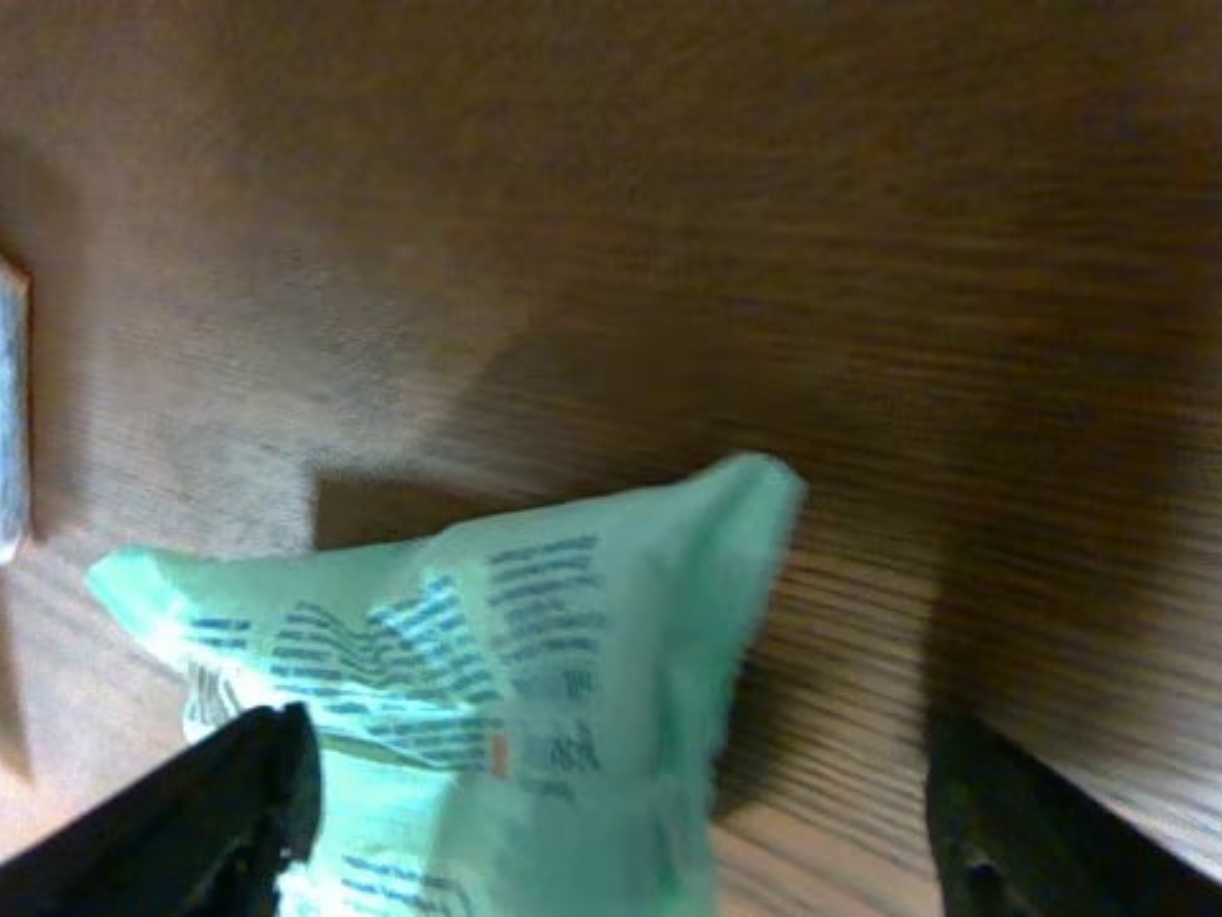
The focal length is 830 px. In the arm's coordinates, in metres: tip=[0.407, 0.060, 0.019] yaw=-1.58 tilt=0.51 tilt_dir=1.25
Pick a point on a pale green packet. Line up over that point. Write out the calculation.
Pale green packet: pixel (507, 653)
Spot straight below the gripper: (618, 734)
Offset right in the picture ≈ -0.015 m
Offset up in the picture ≈ 0.007 m
Picture right, in the arm's axes = (cos(yaw), sin(yaw)) = (cos(-1.58), sin(-1.58)) = (-0.009, -1.000)
Picture up, in the arm's axes = (-sin(yaw), cos(yaw)) = (1.000, -0.009)
Move = offset right × picture right + offset up × picture up = -0.015 × (-0.009, -1.000) + 0.007 × (1.000, -0.009) = (0.007, 0.015) m
Target = tip + move = (0.407, 0.060) + (0.007, 0.015) = (0.414, 0.075) m
Distance to move = √(0.007² + 0.015²) = 0.017 m
Lined up to begin with (within 0.02 m)? 0.017 < 0.02, so yes
